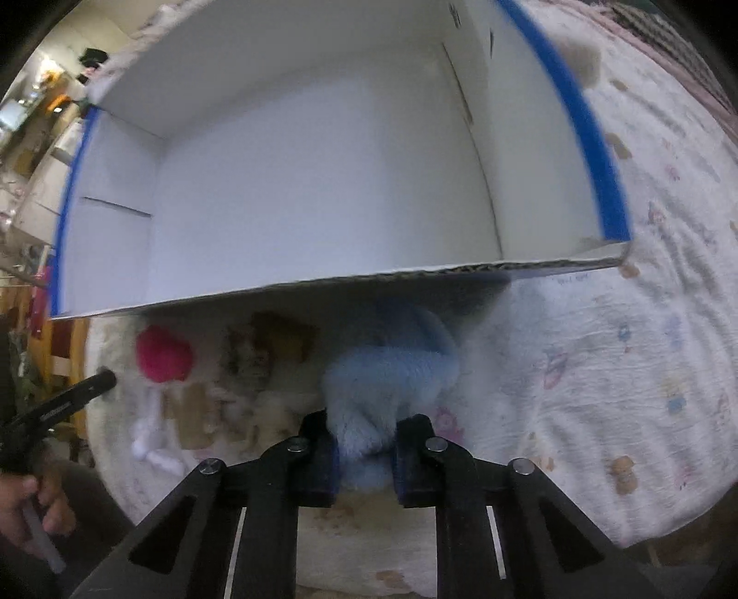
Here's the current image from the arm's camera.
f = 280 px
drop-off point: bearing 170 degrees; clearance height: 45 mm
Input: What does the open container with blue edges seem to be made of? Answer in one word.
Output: Cardboard
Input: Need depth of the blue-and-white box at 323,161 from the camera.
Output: 18 cm
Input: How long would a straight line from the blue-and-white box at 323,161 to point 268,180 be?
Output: 5 cm
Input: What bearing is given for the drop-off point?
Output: The drop-off point's bearing is 170 degrees.
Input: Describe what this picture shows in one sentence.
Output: A black gripper holds a fuzzy light blue item in front of an open white box with blue edges, with a bright pink item and other small things nearby on a patterned white cloth.
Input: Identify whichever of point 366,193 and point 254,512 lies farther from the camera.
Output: Point 366,193
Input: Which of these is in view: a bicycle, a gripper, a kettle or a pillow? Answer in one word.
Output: Gripper
